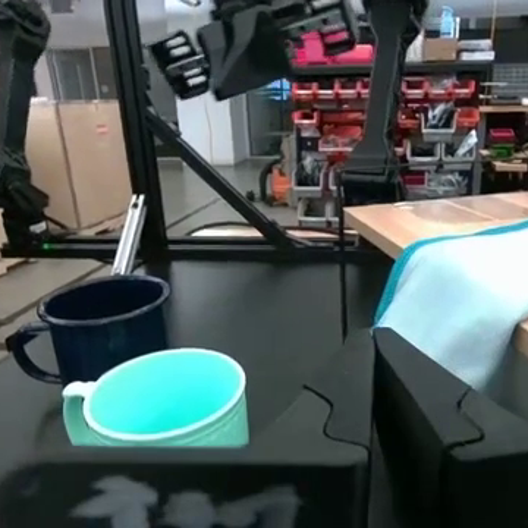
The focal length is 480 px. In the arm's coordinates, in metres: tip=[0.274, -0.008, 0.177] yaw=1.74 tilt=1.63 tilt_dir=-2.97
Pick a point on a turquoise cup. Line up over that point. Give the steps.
Turquoise cup: pixel (166, 402)
Where the gripper would land: (368, 475)
Error right in the image: about -0.112 m
Error up in the image: about 0.159 m
Image right, in the arm's axes = (cos(yaw), sin(yaw)) = (cos(1.74), sin(1.74)) = (-0.168, 0.986)
Image up, in the arm's axes = (-sin(yaw), cos(yaw)) = (-0.986, -0.168)
Move = error right * image right + error up * image up = -0.112 * (-0.168, 0.986) + 0.159 * (-0.986, -0.168) = (-0.138, -0.137) m
Goal = tip + move = (0.274, -0.008) + (-0.138, -0.137) = (0.136, -0.145) m
Distance to move = sqrt((-0.138)^2 + (-0.137)^2) = 0.194 m
Lined up to begin with (within 0.02 m)? 0.194 >= 0.02, so no
